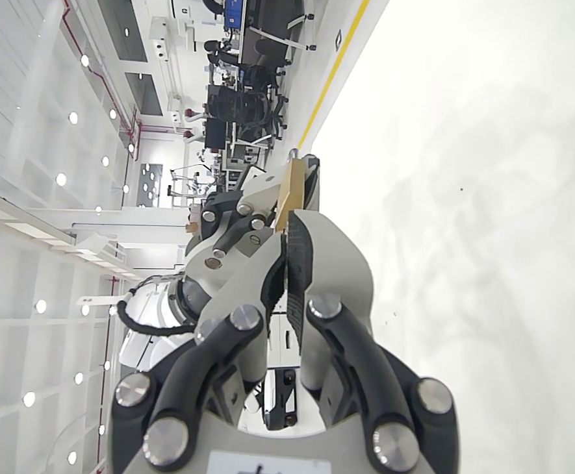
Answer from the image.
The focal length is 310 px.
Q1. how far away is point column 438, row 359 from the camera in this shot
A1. 28.5 cm

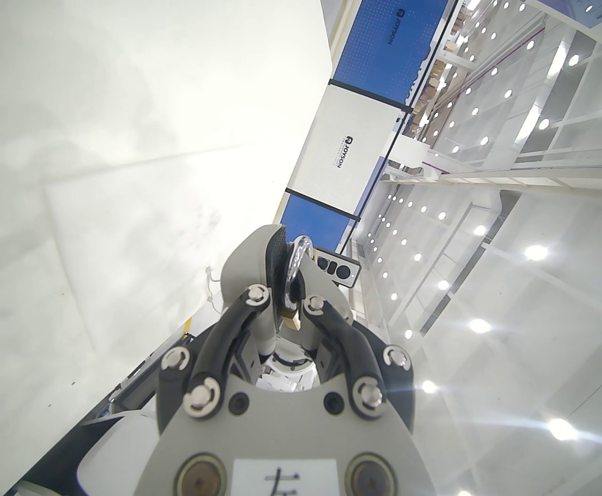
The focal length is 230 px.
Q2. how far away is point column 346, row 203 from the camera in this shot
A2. 294.7 cm

